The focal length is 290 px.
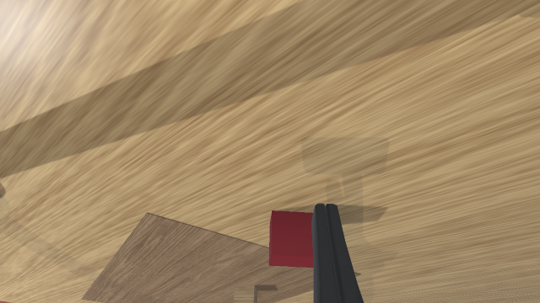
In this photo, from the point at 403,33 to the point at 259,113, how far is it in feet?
0.341

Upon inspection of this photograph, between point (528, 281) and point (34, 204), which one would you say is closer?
point (34, 204)

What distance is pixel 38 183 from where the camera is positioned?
29.2 centimetres

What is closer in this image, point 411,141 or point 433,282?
point 411,141

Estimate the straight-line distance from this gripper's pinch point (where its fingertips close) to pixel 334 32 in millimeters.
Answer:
102

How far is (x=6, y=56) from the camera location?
0.180m

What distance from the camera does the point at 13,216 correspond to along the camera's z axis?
352 millimetres

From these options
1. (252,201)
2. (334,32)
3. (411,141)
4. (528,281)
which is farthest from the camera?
(528,281)

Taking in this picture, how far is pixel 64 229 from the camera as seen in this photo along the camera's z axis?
14.82 inches

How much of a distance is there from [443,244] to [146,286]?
532mm

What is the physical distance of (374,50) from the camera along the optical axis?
0.563ft

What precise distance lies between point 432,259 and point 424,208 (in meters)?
0.168

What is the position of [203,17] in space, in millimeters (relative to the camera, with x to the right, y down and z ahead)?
(-36, -74, 159)

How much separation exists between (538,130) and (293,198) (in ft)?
0.689

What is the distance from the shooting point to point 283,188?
0.952 feet

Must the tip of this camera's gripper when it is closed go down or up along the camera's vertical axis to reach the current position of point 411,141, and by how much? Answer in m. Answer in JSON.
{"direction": "up", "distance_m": 0.034}

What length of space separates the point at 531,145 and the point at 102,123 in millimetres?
341

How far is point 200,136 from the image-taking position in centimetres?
23.4

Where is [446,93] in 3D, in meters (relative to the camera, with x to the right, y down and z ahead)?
(0.119, -0.040, 0.195)

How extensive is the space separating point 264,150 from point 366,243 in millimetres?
234

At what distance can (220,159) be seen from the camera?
0.256m

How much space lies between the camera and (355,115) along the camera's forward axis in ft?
0.696

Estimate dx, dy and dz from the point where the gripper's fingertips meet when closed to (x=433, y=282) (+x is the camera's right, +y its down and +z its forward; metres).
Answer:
(0.269, 0.207, 0.388)

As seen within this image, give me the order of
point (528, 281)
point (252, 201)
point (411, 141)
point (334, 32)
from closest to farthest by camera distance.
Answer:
point (334, 32)
point (411, 141)
point (252, 201)
point (528, 281)

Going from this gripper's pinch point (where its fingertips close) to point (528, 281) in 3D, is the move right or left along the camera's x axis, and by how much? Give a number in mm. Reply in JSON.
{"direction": "right", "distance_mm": 423}

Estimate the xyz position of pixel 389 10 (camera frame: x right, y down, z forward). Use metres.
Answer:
(0.064, -0.075, 0.154)

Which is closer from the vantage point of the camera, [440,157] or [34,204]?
[440,157]
